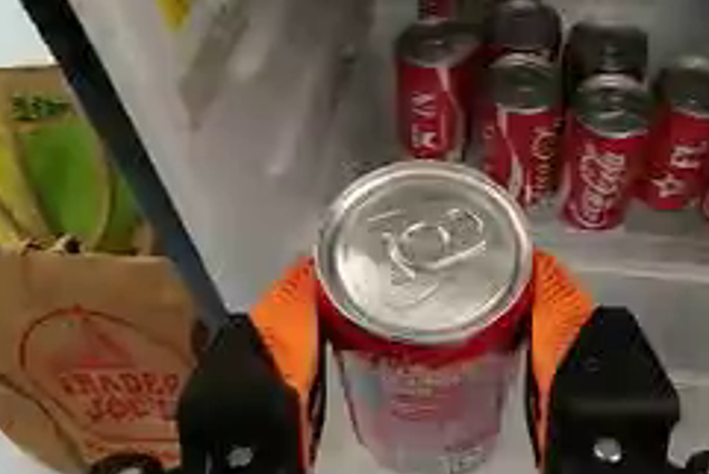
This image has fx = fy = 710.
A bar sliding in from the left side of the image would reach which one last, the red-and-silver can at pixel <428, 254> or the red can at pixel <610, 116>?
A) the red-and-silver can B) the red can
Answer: B
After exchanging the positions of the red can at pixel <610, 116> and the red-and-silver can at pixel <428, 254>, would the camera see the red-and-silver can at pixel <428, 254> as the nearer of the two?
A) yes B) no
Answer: B
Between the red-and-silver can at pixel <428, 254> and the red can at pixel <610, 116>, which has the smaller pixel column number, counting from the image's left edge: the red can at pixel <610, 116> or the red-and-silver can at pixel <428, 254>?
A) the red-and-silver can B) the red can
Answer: A
